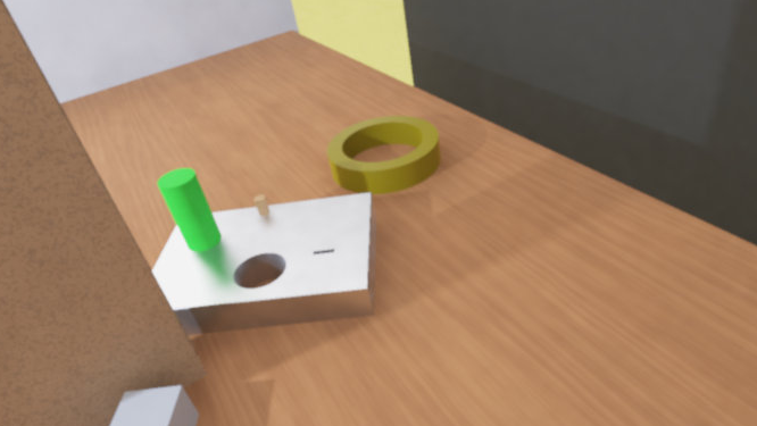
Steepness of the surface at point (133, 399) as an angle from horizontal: 0 degrees
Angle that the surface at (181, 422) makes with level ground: 90 degrees
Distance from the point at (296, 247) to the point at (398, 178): 0.121m
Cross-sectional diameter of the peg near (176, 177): 0.026m
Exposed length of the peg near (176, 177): 0.056m
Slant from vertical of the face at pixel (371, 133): 0 degrees
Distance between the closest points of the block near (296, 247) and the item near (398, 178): 0.035m
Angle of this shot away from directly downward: 55 degrees
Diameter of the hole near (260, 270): 0.037m
